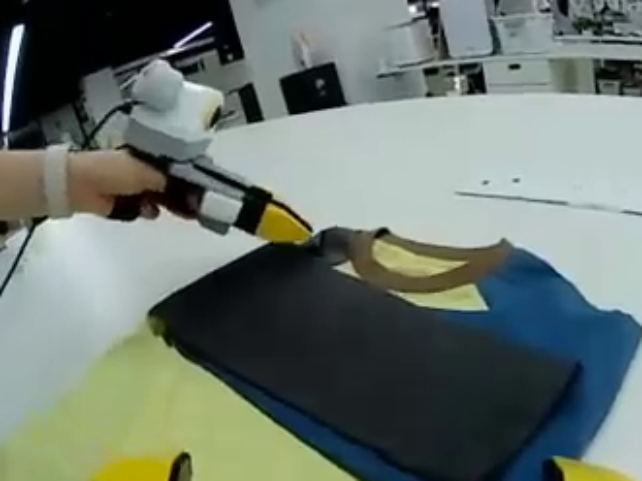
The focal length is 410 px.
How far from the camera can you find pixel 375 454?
0.167 m

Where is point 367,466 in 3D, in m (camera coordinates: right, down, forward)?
(0.019, 0.101, 0.163)

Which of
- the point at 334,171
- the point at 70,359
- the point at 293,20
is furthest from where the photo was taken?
the point at 293,20

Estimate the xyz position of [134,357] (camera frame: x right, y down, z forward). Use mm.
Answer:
(-156, 94, 305)

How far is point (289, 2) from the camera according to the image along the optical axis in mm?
2627

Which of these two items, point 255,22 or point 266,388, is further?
point 255,22

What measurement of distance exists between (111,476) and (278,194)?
51.3cm

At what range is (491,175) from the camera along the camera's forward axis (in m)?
0.438

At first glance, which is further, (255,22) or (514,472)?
(255,22)

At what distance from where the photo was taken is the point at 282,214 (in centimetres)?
34.2

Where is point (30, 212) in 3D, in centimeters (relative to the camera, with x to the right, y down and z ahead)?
(-24.8, -2.9, 28.3)

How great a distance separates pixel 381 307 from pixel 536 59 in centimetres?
213.4

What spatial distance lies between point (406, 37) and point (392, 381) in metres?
2.582

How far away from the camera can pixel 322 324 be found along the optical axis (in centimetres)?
26.8

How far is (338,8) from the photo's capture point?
253.7 centimetres

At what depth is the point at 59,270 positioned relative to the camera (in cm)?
62.9

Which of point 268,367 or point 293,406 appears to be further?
point 268,367

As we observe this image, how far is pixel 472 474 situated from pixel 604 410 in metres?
0.072

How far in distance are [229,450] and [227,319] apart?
0.399 ft

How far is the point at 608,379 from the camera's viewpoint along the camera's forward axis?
0.506 ft

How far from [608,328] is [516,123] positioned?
1.767 feet

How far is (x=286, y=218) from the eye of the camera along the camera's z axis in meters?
0.343

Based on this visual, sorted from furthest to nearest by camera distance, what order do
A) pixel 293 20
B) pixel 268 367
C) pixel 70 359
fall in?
pixel 293 20 → pixel 70 359 → pixel 268 367
